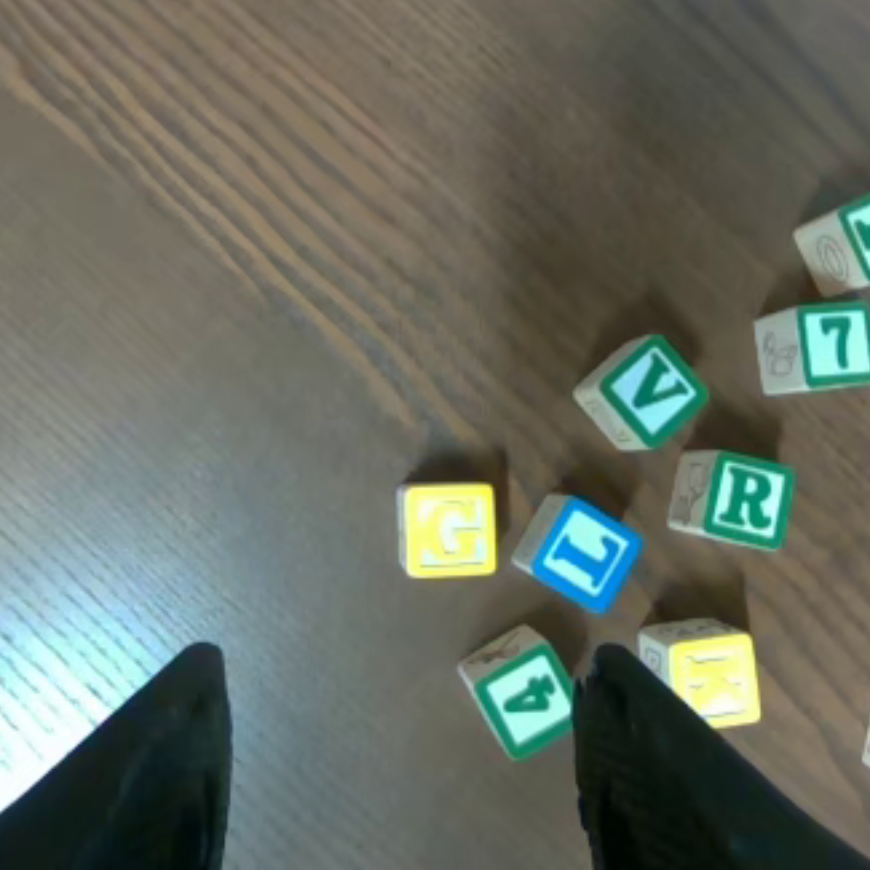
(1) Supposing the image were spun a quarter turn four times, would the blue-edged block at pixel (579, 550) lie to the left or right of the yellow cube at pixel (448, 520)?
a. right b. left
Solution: a
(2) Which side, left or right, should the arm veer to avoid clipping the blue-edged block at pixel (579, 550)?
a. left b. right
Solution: a
